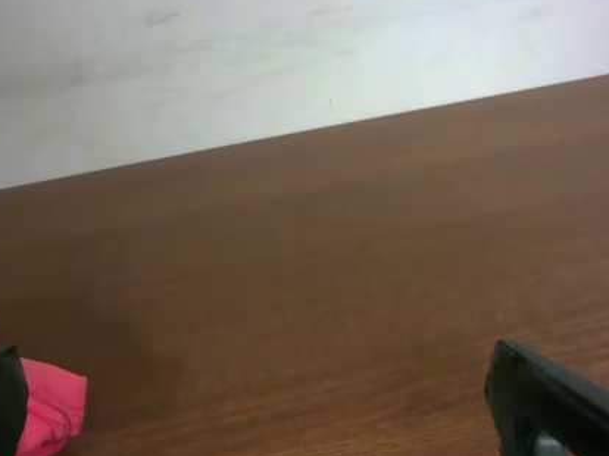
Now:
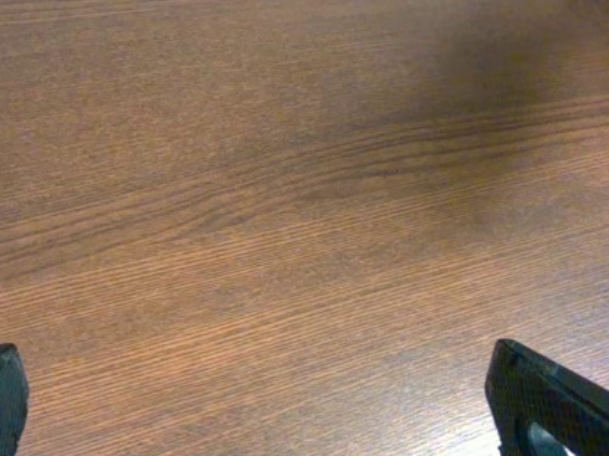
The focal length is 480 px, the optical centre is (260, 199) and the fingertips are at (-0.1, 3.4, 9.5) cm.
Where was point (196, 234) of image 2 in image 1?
[400, 418]
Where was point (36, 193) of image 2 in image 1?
[243, 380]
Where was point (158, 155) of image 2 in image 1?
[354, 347]
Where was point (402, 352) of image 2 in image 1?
out of view
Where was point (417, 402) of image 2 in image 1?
out of view
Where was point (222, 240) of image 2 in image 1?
[430, 425]
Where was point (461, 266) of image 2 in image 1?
out of view
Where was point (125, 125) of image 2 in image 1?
[323, 324]
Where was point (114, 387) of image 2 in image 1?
out of view
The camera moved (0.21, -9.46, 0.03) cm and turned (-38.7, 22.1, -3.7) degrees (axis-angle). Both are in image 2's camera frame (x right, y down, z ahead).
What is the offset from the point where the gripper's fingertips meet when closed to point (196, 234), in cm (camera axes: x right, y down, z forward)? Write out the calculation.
Match in image 1: (400, 418)
Lens distortion: small
Corrected for the turn = (400, 418) rotated by (38.7, -22.1, 3.7) degrees = (199, 74)
Disparity in y = 74 - 234 = -160 px
Pixels from centre = 74 - 199 = -125 px
Depth = (focal length * move down - pixels from centre * move ahead) / disparity = (480 * (-9.46) - (-125) * 0.03) / (-160) = (-4540.8 - (-3.75)) / (-160) = -4537.05 / (-160) = 28.4 cm
Right of the camera = (x - centre x) * depth / focal length = (196 - 260) * 28.4 / 480 = -3.8 cm
Down from the camera = (y - centre y) * depth / focal length = (234 - 199) * 28.4 / 480 = 2.1 cm
From the fingertips = (right, down, depth) - fingertips = (-3.8, 2.1, 28.4) - (-0.1, 3.4, 9.5) = (-3.7, -1.3, 18.9) cm
Between the fingers? no
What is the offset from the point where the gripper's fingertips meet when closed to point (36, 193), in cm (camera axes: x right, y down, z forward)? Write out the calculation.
Match in image 1: (243, 380)
Lens distortion: small
Corrected for the turn = (243, 380) rotated by (38.7, -22.1, 3.7) degrees = (38, 31)
Disparity in y = 31 - 193 = -162 px
Pixels from centre = 31 - 199 = -168 px
Depth = (focal length * move down - pixels from centre * move ahead) / disparity = (480 * (-9.46) - (-168) * 0.03) / (-162) = (-4540.8 - (-5.04)) / (-162) = -4535.76 / (-162) = 28.0 cm
Right of the camera = (x - centre x) * depth / focal length = (36 - 260) * 28.0 / 480 = -13.1 cm
Down from the camera = (y - centre y) * depth / focal length = (193 - 199) * 28.0 / 480 = -0.3 cm
From the fingertips = (right, down, depth) - fingertips = (-13.1, -0.3, 28.0) - (-0.1, 3.4, 9.5) = (-13.0, -3.7, 18.5) cm
Between the fingers? no
